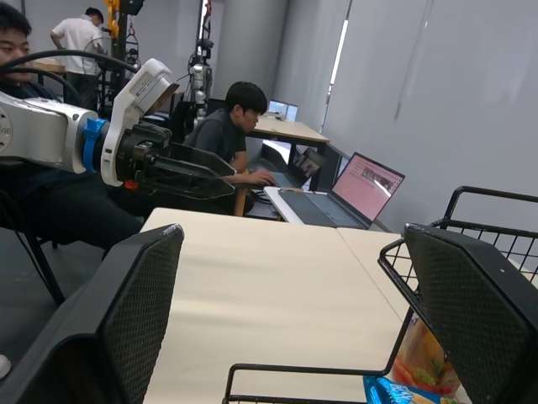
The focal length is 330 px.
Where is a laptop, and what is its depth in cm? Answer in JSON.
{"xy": [357, 210], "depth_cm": 118.2}
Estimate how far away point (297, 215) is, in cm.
108.4
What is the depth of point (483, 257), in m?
0.073
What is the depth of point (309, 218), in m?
1.085
